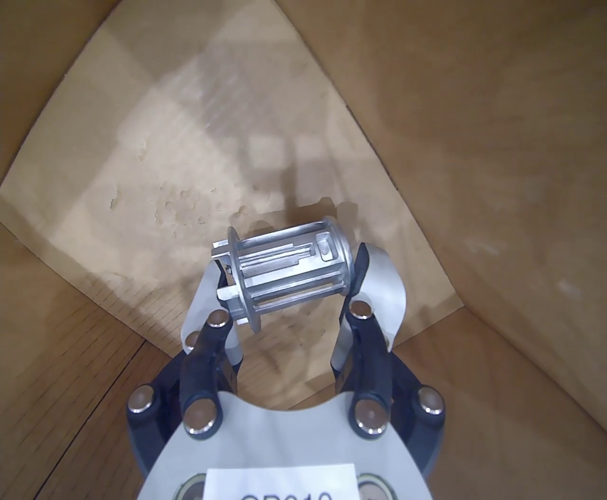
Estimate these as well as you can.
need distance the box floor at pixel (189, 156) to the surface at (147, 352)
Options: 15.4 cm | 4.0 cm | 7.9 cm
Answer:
15.4 cm
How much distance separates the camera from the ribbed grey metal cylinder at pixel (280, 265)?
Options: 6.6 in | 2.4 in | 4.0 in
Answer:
4.0 in
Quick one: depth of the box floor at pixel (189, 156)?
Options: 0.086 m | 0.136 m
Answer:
0.136 m
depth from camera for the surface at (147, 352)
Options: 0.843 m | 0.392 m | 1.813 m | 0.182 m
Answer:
0.182 m
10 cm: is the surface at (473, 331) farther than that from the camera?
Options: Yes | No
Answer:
Yes
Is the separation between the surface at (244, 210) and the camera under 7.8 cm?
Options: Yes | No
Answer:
No
